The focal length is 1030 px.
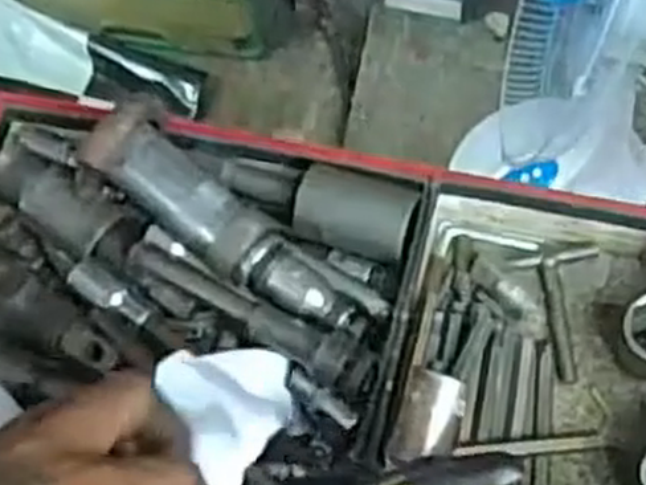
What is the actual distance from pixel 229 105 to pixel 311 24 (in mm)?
181

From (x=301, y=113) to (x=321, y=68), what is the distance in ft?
0.361

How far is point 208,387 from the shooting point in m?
0.411

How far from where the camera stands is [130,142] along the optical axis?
0.463m

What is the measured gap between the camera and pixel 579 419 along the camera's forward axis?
0.452 meters

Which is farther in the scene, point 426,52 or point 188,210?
point 426,52

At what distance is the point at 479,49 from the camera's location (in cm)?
152.7

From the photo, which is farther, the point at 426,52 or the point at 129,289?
the point at 426,52

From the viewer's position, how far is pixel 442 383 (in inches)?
14.73

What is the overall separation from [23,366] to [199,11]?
128.2 cm

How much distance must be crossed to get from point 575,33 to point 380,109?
404 millimetres

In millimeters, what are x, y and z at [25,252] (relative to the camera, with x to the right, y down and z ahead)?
(-138, 6, 504)

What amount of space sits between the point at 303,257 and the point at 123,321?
3.30 inches

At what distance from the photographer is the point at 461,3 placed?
1549 mm

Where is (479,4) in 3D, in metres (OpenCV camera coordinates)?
(0.237, -0.355, 1.555)

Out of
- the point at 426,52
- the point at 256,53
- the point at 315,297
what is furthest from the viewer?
the point at 256,53

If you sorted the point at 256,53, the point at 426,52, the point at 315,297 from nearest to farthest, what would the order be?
1. the point at 315,297
2. the point at 426,52
3. the point at 256,53

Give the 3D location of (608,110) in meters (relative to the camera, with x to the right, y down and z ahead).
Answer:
(0.360, -0.167, 1.280)

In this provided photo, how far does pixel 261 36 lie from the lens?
5.490 feet

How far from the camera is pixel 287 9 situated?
1.656 metres

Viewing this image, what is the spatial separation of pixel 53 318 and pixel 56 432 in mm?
118

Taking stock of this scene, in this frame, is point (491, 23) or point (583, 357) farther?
point (491, 23)

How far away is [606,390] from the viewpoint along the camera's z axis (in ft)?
1.502
